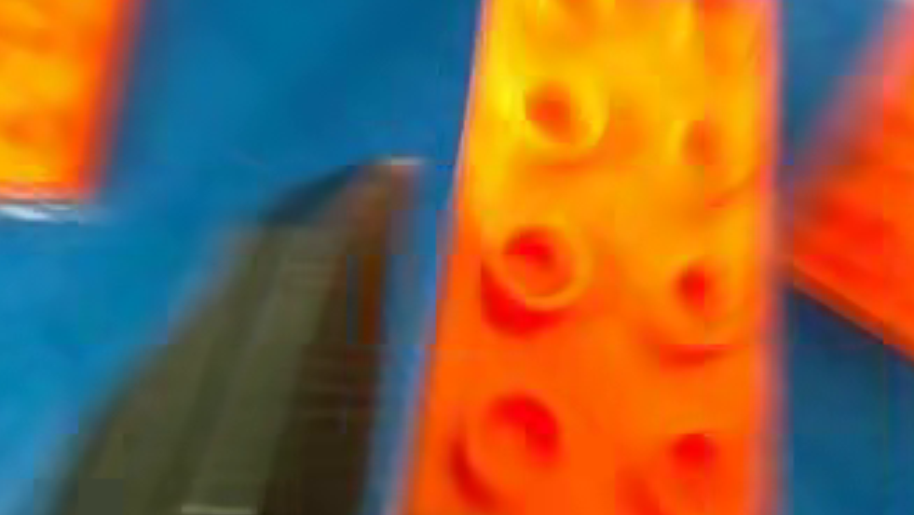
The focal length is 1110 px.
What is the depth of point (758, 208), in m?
0.109
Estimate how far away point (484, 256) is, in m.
0.108
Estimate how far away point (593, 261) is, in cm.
10.6
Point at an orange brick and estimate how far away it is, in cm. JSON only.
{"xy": [596, 426], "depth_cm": 9.9}
